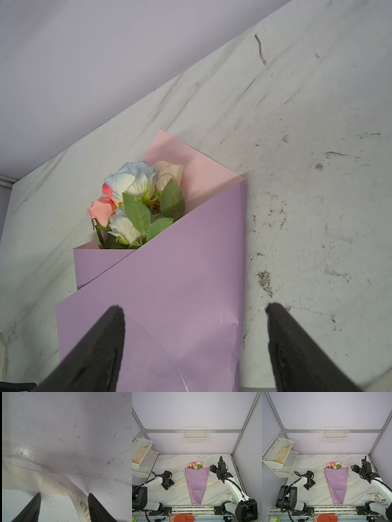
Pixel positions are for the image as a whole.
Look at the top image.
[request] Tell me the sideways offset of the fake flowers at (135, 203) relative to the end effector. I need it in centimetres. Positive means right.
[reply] -7.3
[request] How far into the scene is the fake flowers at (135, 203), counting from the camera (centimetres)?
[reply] 29.6
